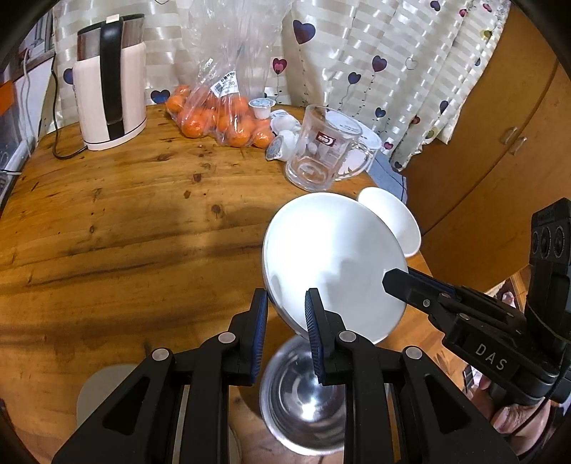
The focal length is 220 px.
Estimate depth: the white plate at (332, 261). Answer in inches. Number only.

6.7

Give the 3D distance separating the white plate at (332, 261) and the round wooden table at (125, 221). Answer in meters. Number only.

0.245

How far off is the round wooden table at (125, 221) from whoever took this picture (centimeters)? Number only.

22.1

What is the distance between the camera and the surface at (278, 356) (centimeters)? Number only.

16.3

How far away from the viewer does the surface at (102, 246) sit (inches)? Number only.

7.7

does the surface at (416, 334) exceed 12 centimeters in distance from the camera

Yep.

